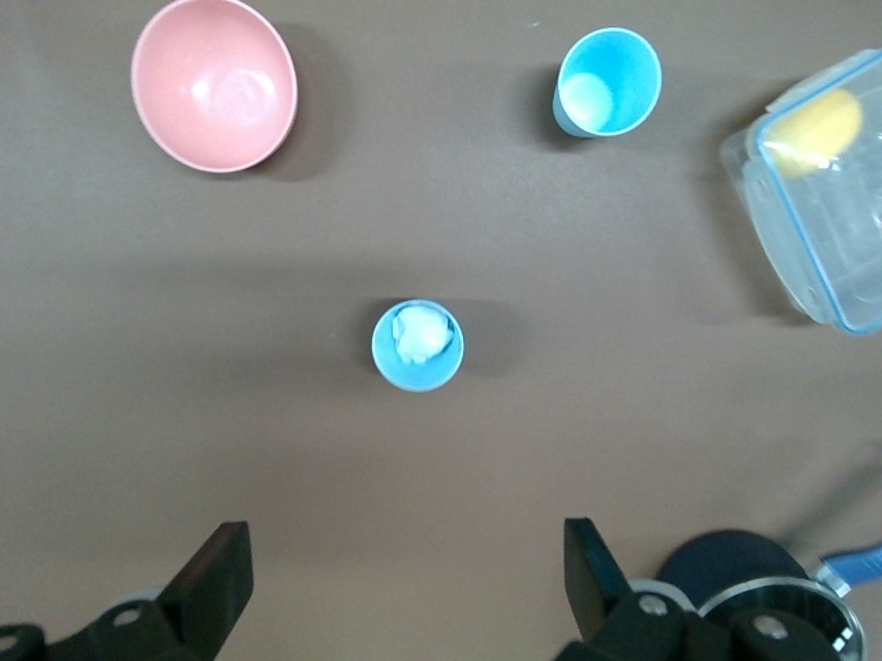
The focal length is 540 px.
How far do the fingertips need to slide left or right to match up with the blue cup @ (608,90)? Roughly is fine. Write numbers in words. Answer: right: one hundred fifty-eight millimetres
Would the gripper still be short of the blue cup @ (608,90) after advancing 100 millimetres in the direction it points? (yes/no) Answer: yes
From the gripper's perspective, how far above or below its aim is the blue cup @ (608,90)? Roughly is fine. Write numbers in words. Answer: up: two hundred thirty-six millimetres
